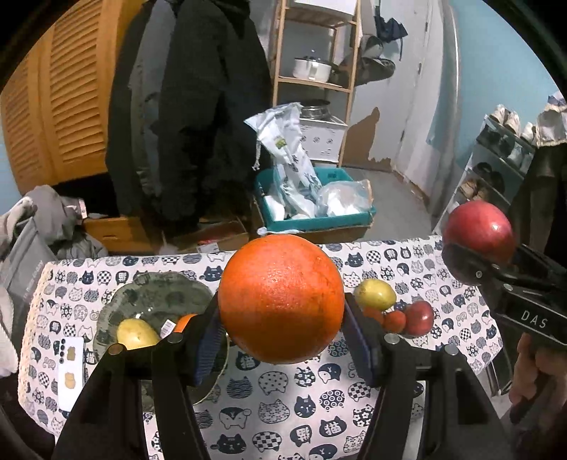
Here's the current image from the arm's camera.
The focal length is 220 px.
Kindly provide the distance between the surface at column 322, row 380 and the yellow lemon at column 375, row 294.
7.0in
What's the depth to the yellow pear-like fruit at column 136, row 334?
9.8in
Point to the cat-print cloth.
column 276, row 400
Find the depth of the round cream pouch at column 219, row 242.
I can't see the round cream pouch here.
